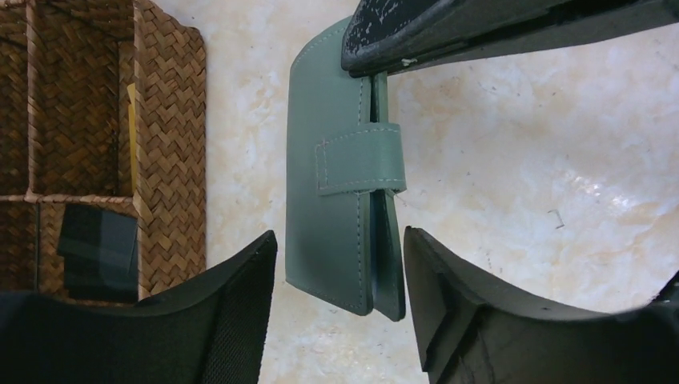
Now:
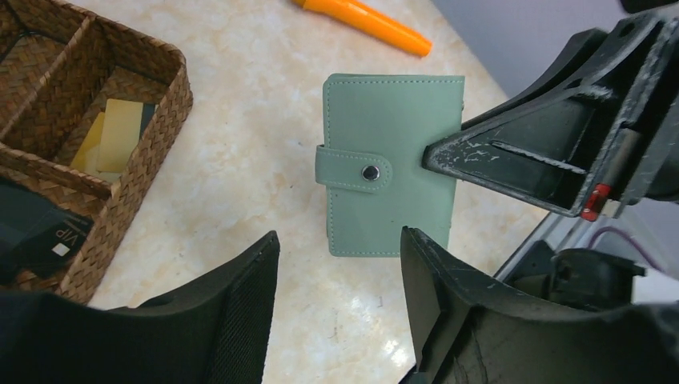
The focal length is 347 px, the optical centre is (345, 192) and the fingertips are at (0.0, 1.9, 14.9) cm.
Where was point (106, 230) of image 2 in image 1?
[163, 247]
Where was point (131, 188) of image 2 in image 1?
[166, 189]
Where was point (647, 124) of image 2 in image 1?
out of view
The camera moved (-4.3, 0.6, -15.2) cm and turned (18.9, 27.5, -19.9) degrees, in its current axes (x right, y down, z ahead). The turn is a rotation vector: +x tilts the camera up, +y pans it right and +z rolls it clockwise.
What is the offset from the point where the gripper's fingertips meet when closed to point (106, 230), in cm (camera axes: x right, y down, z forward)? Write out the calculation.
Same point in image 1: (163, 247)
Lens distortion: small
Without the rotation = (163, 247) rotated by (-18.9, -27.5, 19.9) degrees = (-246, 288)
Disparity in x = -246 - 106 = -352 px
Pixels from centre = -246 - 345 = -591 px
Depth = (focal length * move right - pixels from centre * move ahead) / disparity = (347 * (-4.3) - (-591) * (-15.2)) / (-352) = (-1492.1 - 8983.2) / (-352) = -10475.3 / (-352) = 29.8 cm
Right of the camera: about -20.7 cm
Down from the camera: about 3.3 cm
Offset = (right, down, depth) - fingertips = (-20.7, 3.3, 29.8) - (0.0, 1.9, 14.9) = (-20.7, 1.4, 14.9) cm
Between the fingers? no
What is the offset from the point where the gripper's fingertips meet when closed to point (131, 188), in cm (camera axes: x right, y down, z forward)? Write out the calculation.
Same point in image 1: (166, 189)
Lens distortion: small
Without the rotation = (166, 189) rotated by (-18.9, -27.5, 19.9) degrees = (-157, 199)
Disparity in x = -157 - 131 = -288 px
Pixels from centre = -157 - 345 = -502 px
Depth = (focal length * move right - pixels from centre * move ahead) / disparity = (347 * (-4.3) - (-502) * (-15.2)) / (-288) = (-1492.1 - 7630.4) / (-288) = -9122.5 / (-288) = 31.7 cm
Right of the camera: about -19.7 cm
Down from the camera: about -0.3 cm
Offset = (right, down, depth) - fingertips = (-19.7, -0.3, 31.7) - (0.0, 1.9, 14.9) = (-19.7, -2.2, 16.8) cm
Between the fingers? no
